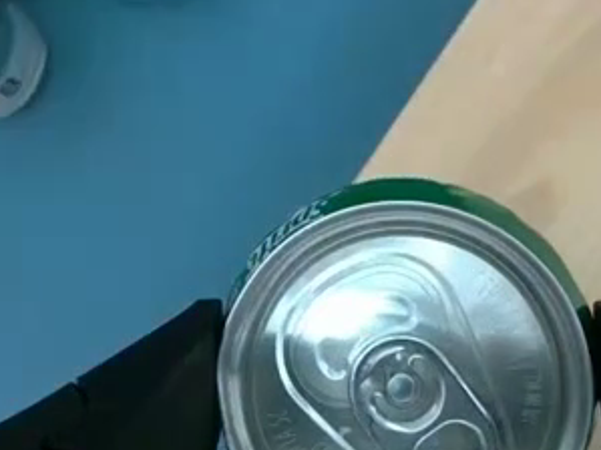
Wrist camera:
The held can at (403, 384) — depth?
0.091 metres
The spot at (169, 442) — depth?
0.077 metres
The spot at (471, 41) — depth?
0.242 metres
The spot at (515, 153) — depth?
0.239 metres
